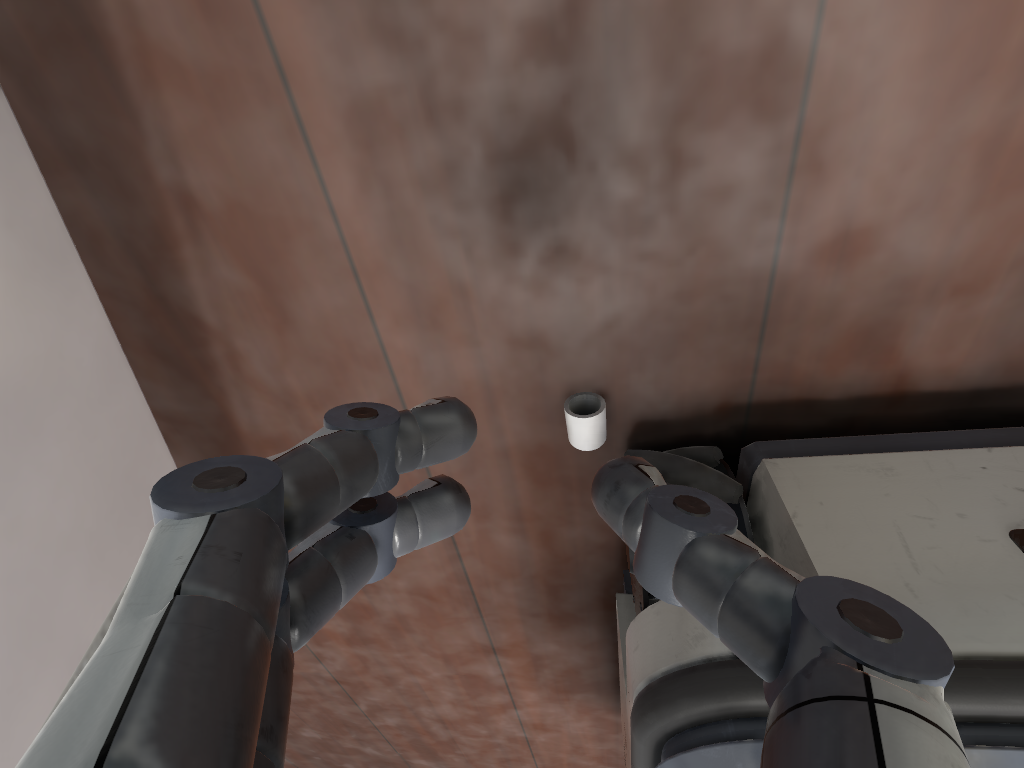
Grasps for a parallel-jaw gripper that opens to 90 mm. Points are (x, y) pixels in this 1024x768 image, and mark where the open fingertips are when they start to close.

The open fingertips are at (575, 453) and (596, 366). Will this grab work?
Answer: Yes

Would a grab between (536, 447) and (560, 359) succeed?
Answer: No

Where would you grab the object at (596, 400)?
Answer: [[551, 416], [619, 411]]

